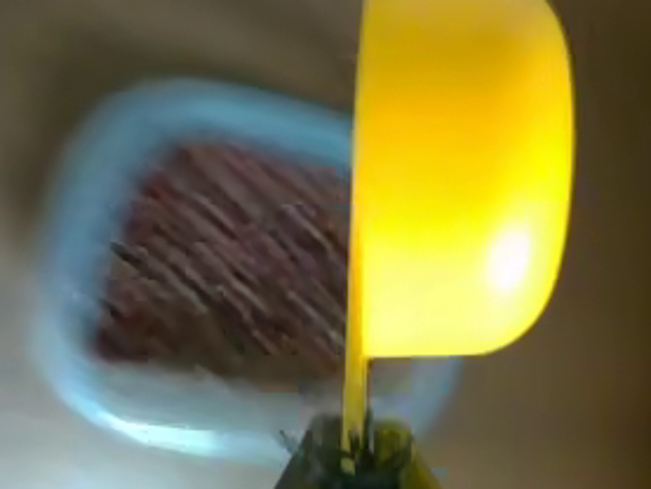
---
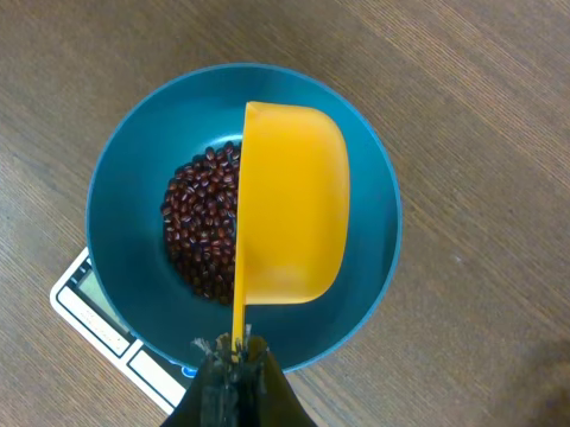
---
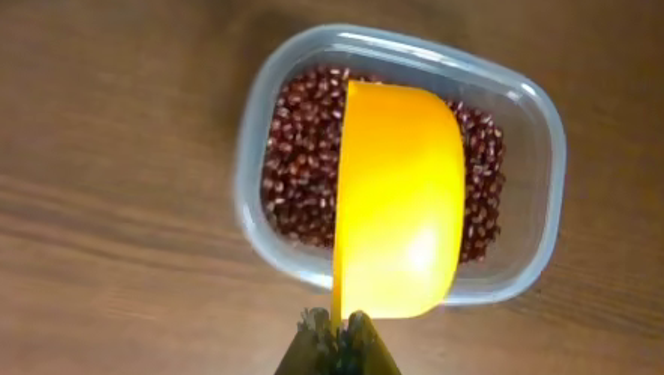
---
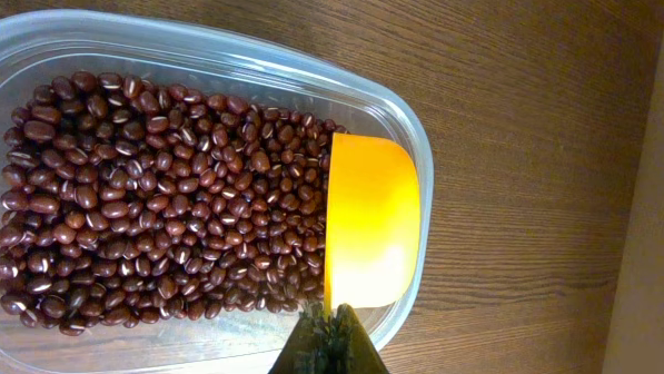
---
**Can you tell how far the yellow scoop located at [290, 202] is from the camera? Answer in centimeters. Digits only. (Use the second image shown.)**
10.3

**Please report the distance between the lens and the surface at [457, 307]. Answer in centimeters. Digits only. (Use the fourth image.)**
28.2

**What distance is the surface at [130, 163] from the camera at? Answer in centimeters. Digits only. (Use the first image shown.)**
26.6

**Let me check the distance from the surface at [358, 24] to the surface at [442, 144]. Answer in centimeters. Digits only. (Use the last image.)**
10.1

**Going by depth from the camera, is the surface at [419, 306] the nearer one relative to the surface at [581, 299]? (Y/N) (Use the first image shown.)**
Y

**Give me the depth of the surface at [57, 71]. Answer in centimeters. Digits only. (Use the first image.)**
29.3

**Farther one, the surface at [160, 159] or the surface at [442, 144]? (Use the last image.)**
surface at [442, 144]

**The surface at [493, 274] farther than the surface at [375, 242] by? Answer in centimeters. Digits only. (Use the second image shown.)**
9.7

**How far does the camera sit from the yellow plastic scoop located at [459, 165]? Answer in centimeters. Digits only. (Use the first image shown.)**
9.9

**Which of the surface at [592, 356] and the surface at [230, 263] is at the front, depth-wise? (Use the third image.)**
surface at [230, 263]

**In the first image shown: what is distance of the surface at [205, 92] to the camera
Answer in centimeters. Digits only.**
24.8

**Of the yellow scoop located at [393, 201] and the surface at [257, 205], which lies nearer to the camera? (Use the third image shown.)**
yellow scoop located at [393, 201]

